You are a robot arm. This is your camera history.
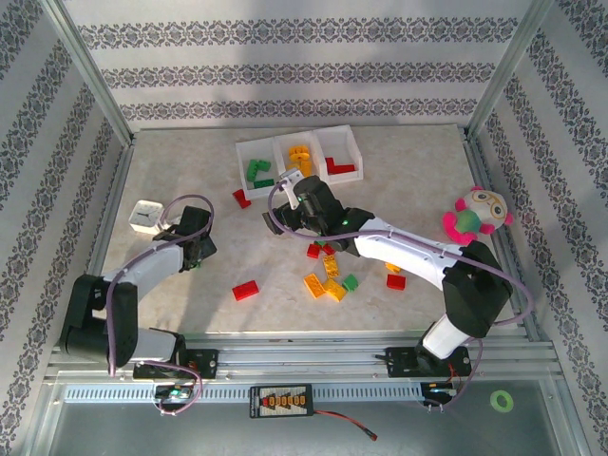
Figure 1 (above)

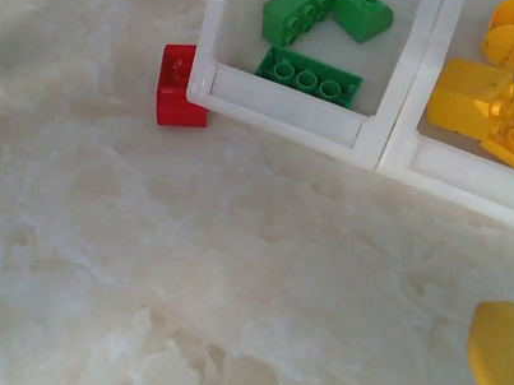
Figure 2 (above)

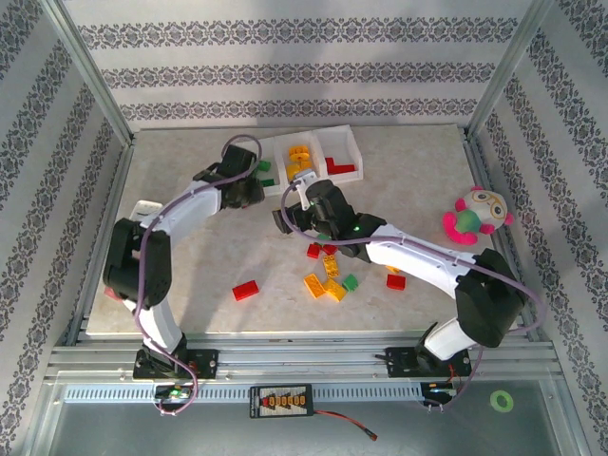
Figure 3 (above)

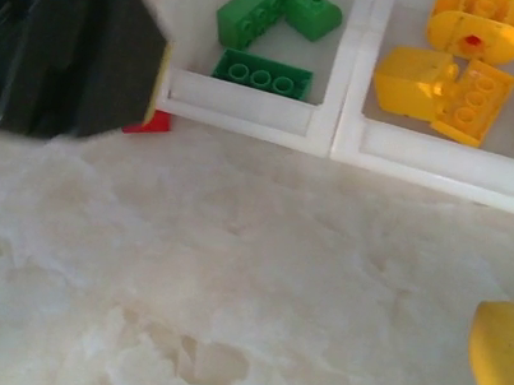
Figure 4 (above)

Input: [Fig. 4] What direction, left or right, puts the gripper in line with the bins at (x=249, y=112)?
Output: It's right for the bins at (x=249, y=112).
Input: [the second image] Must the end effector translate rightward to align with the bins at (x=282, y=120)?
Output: yes
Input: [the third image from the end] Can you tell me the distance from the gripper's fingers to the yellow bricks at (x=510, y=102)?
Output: My estimate: 27.9 cm.
